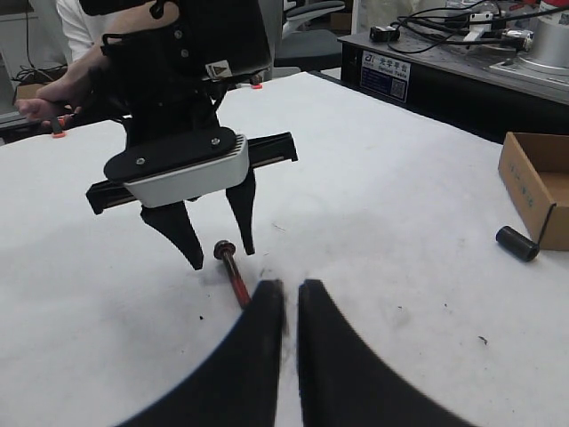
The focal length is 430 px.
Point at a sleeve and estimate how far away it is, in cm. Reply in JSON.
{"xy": [517, 243], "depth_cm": 39.0}
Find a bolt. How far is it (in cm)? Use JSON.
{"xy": [233, 278], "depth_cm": 37.4}
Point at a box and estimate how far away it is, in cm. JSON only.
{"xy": [533, 200], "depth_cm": 41.3}
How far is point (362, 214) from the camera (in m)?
0.458
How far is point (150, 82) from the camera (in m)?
0.260
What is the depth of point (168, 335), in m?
0.331
